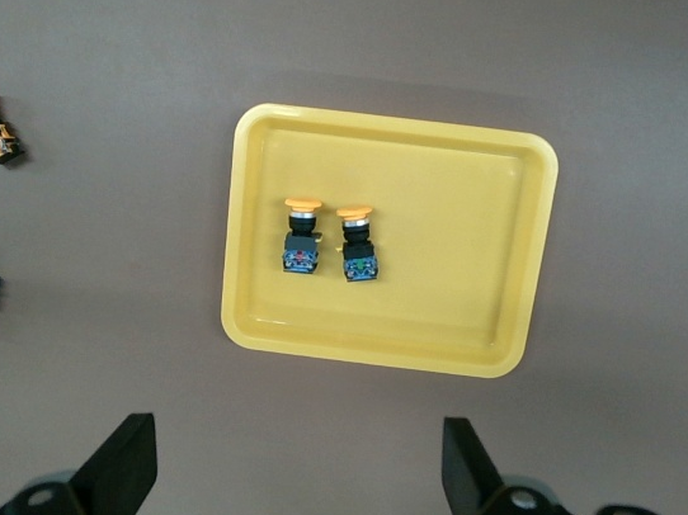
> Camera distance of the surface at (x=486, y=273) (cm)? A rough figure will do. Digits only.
54
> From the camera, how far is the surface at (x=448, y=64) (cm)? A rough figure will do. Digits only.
50
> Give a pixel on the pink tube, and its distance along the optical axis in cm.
Not in the image.
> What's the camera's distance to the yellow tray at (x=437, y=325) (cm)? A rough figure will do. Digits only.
56
